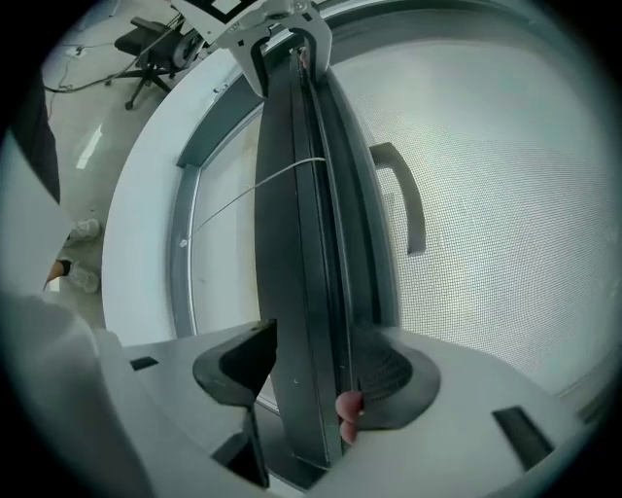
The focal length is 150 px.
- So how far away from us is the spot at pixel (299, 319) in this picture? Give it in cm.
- 12.7 centimeters
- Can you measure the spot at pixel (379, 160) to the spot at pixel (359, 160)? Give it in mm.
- 40 millimeters
